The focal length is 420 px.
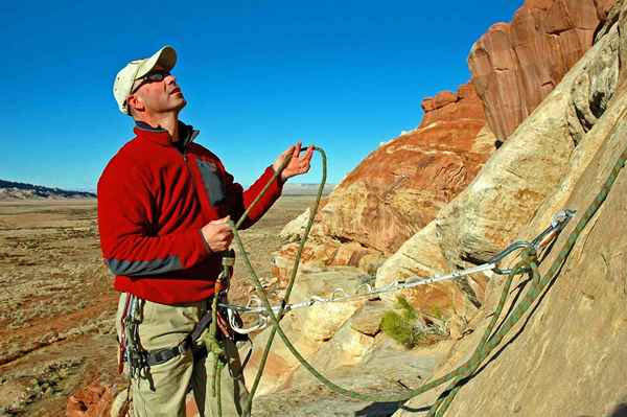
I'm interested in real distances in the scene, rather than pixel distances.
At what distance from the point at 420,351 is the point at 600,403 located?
19.2 feet

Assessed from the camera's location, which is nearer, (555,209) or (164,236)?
(164,236)

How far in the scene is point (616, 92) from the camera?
12.8 ft

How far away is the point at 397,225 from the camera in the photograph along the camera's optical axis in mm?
13609

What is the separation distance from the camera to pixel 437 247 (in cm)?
946

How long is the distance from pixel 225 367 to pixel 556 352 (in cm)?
220

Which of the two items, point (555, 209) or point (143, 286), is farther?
point (555, 209)

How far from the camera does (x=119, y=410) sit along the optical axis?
8523 millimetres

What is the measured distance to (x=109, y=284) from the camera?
28.8m

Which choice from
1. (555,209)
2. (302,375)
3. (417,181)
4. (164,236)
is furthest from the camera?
(417,181)

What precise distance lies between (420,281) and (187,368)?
71.5 inches

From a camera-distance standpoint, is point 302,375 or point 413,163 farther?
point 413,163

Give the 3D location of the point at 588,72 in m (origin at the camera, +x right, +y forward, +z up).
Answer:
(3.36, 5.14, 1.66)

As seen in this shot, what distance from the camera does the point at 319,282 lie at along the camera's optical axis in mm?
12930

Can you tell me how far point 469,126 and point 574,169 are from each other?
9950 mm

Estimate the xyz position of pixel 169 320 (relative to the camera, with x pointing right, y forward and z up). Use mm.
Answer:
(-967, 2834, -753)

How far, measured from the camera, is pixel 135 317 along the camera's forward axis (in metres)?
2.75

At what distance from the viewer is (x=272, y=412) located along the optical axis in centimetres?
523

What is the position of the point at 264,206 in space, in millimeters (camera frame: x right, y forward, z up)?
(-400, 3461, 17)

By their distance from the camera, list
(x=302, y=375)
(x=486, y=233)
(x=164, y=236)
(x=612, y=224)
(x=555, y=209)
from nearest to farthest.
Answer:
(x=612, y=224) < (x=164, y=236) < (x=555, y=209) < (x=486, y=233) < (x=302, y=375)

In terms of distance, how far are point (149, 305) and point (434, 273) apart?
7.52 meters

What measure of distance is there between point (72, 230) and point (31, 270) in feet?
131

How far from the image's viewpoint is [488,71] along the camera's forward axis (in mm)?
9672
